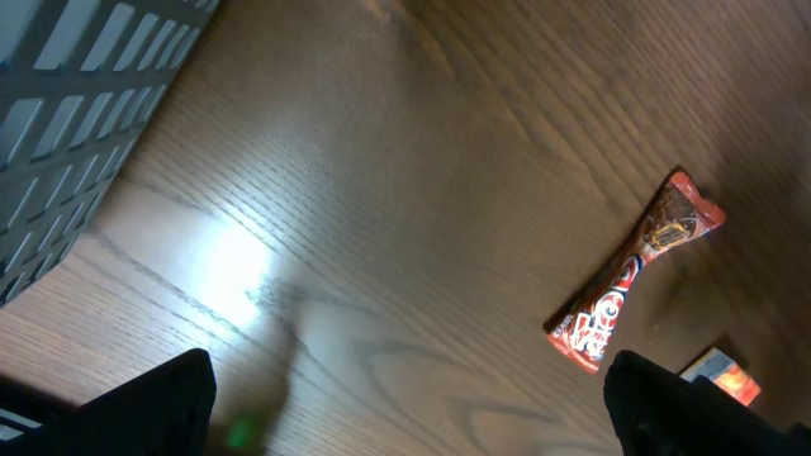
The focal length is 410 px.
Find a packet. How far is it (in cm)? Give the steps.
Pixel: (679, 215)
Endpoints: (564, 353), (699, 195)
Apparent span = √((699 − 564)² + (353 − 195)²) = 208 px
Real span ≈ 17.1 cm
Depth = focal length × real span ÷ apparent span = 410 × 17.1 ÷ 208 = 33.7 cm
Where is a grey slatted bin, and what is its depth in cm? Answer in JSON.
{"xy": [94, 52], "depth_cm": 15.0}
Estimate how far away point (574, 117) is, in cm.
31.2
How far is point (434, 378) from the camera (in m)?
0.367
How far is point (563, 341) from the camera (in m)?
0.346
